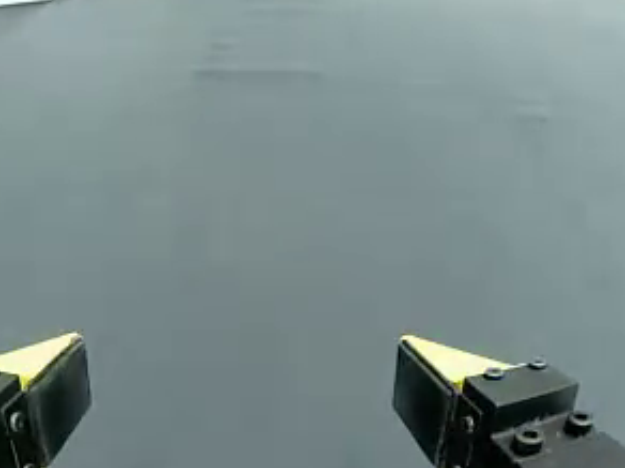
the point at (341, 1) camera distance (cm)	50
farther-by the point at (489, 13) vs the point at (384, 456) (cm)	30
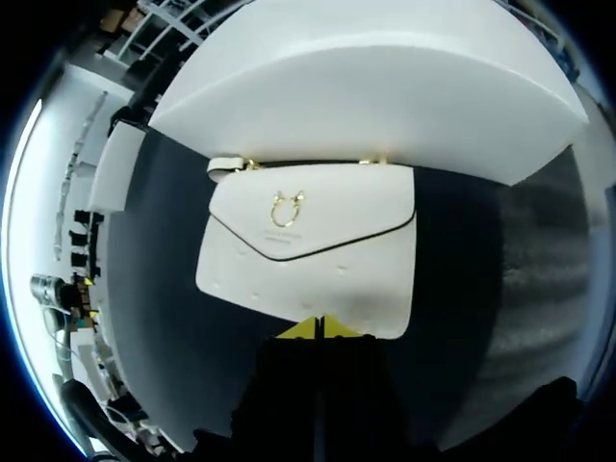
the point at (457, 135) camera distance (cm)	12
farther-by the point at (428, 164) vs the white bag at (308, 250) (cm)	3
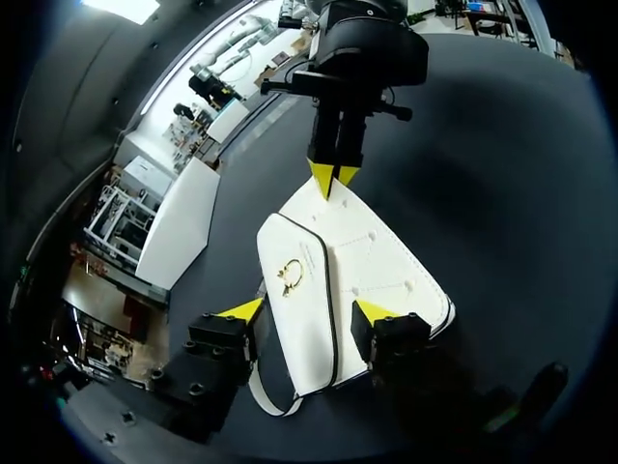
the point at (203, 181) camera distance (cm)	65
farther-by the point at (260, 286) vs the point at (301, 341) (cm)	15
